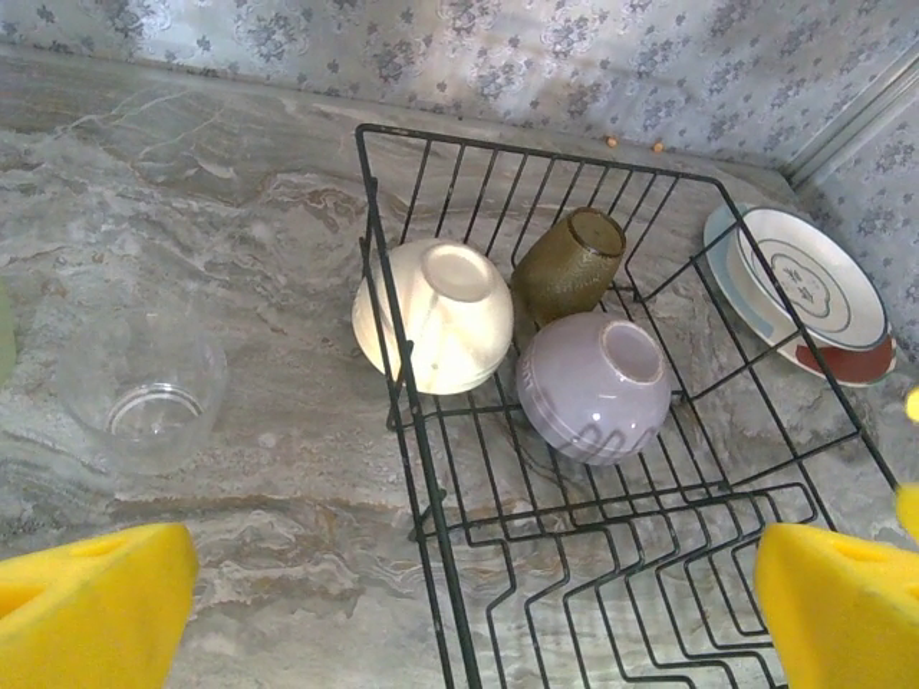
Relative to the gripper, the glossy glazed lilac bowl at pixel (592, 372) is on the right.
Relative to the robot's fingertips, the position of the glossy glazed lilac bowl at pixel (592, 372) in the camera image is higher.
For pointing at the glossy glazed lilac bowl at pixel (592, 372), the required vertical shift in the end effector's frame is down.
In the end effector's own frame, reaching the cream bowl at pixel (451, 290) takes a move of 1.4cm left, 5.1cm down and 26.8cm forward.
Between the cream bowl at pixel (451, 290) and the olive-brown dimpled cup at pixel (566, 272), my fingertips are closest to the cream bowl.
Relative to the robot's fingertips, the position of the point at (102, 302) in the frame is higher.
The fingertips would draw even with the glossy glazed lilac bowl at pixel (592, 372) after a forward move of 25.6cm.
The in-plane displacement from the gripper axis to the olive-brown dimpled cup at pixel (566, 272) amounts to 6.9cm right and 5.9cm down.
